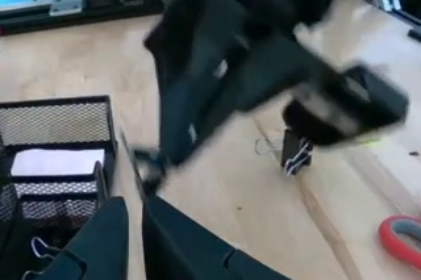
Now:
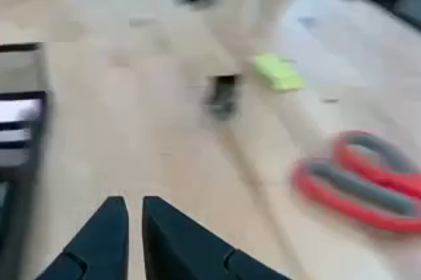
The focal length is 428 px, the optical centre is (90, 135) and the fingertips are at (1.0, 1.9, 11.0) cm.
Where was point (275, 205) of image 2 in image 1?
[359, 266]
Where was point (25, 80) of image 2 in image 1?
[94, 131]
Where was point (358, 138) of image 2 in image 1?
out of view
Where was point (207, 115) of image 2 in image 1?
[280, 168]
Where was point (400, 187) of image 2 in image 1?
out of view
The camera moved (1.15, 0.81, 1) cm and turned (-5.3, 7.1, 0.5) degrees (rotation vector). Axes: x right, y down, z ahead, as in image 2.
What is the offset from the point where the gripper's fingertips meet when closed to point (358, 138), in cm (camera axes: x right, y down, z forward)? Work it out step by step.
In image 1: out of view, so can't triangulate
Estimated depth ≈ 28.0 cm
Right of the camera ≈ 17.8 cm
Down from the camera ≈ 0.2 cm
Offset = (right, down, depth) − fingertips = (17.8, 0.2, 28.0) − (1.0, 1.9, 11.0) = (16.8, -1.7, 17.0) cm
Would closing now pinch that exact spot? no
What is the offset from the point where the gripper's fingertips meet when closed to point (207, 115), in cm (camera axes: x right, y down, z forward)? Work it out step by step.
In image 1: (280, 168)
Lens distortion: small, but the parallax is too slight for a reliable depth
Estimated depth ≈ 32.5 cm
Right of the camera = (x − centre x) × depth ÷ focal length = (207 − 90) × 32.5 ÷ 428 = 8.9 cm
Down from the camera = (y − centre y) × depth ÷ focal length = (115 − 135) × 32.5 ÷ 428 = -1.5 cm
Offset = (right, down, depth) − fingertips = (8.9, -1.5, 32.5) − (1.0, 1.9, 11.0) = (7.9, -3.4, 21.5) cm
Would closing now pinch that exact spot? no
